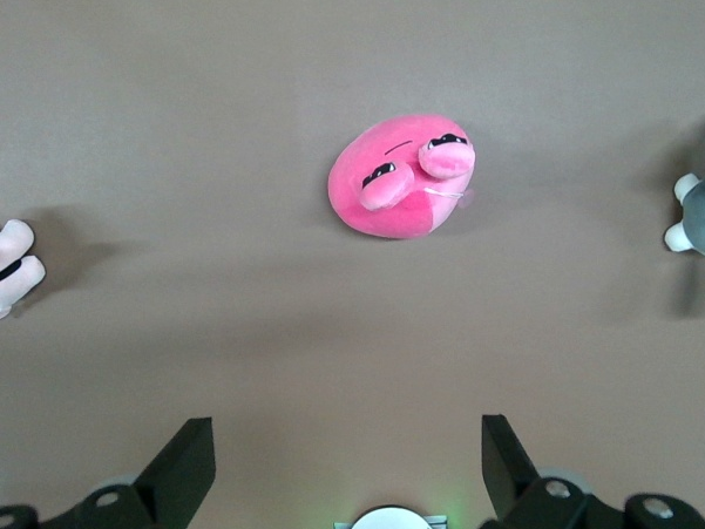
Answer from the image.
Lining the jaws up with the pink toy at pixel column 397, row 182 requires a translation of 0.033 metres right and 0.101 metres up.
Measured along the approach axis, the fingertips are short of the pink toy at pixel column 397, row 182 by 0.307 metres.
